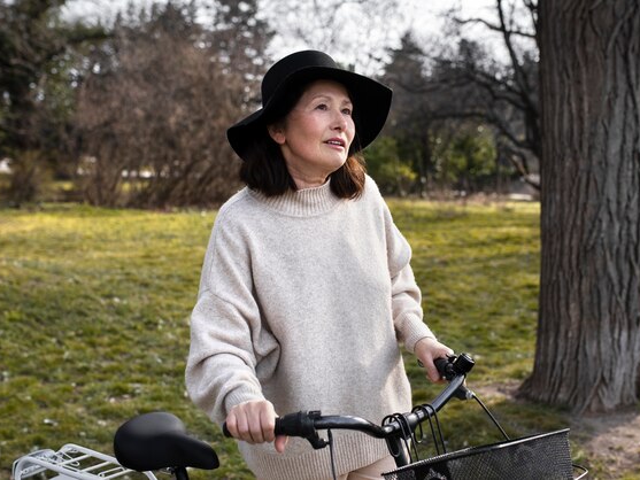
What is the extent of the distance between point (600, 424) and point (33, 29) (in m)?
22.0

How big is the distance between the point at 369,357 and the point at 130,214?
16985 millimetres

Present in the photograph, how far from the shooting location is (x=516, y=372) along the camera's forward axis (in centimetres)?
639

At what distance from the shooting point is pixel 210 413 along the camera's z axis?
7.10ft

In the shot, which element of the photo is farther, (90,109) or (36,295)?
(90,109)

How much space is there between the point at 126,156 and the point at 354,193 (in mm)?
18687

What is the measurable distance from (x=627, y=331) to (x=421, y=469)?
151 inches

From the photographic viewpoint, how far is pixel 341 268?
2.38 meters

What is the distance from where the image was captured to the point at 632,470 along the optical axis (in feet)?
14.7

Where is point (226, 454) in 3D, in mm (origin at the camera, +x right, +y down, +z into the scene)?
(-601, 1383, 5135)

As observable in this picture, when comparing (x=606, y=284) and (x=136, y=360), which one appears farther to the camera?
(x=136, y=360)

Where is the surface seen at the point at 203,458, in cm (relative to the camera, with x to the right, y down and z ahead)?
(-31, 58, 209)

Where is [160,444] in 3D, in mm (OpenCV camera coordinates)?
(-417, 536, 2081)

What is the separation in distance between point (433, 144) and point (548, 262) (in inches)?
637

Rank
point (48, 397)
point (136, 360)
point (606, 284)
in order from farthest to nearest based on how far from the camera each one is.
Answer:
point (136, 360) > point (48, 397) > point (606, 284)

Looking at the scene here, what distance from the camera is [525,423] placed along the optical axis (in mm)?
5098

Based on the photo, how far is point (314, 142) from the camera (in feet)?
7.60

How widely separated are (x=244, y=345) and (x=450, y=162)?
65.8 feet

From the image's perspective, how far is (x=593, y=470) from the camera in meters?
4.51

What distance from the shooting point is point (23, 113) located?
24.2 m

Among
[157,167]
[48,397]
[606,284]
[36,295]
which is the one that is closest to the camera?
[606,284]

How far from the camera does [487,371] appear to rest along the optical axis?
6562 mm

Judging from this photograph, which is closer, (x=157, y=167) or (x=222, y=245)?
(x=222, y=245)
